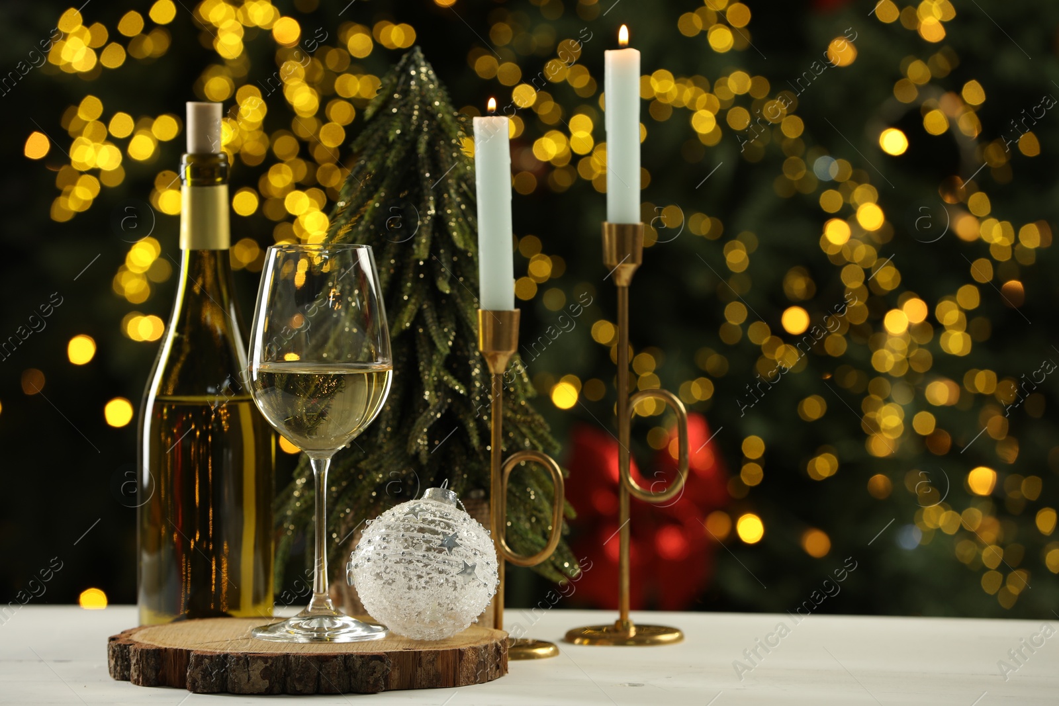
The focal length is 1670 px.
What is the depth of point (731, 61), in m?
1.599
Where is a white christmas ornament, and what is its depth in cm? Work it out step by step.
Pixel: (425, 568)
Edge pixels: (363, 603), (487, 531)
Apparent size = √((487 − 363)² + (603 − 531)²) = 143 px
Physical size ≈ 8.1 cm
Depth = focal length × physical size ÷ apparent size = 1670 × 8.1 ÷ 143 = 94.6 cm
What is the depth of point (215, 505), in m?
1.048
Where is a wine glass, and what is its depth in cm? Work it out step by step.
Pixel: (319, 386)
Edge pixels: (319, 247), (319, 640)
Apparent size = 640 − 247 = 393 px
Physical size ≈ 22.6 cm
Depth = focal length × physical size ÷ apparent size = 1670 × 22.6 ÷ 393 = 96.0 cm
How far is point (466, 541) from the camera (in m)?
0.957
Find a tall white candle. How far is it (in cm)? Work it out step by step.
Pixel: (494, 211)
Edge pixels: (490, 98), (498, 308)
Apparent size = √((498 − 490)² + (308 − 98)²) = 210 px
Physical size ≈ 12.6 cm
Depth = focal length × physical size ÷ apparent size = 1670 × 12.6 ÷ 210 = 100.2 cm
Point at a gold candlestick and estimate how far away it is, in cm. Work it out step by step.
Pixel: (623, 270)
Edge pixels: (633, 225), (633, 642)
Apparent size = 642 − 225 = 417 px
Physical size ≈ 26.9 cm
Depth = focal length × physical size ÷ apparent size = 1670 × 26.9 ÷ 417 = 107.7 cm
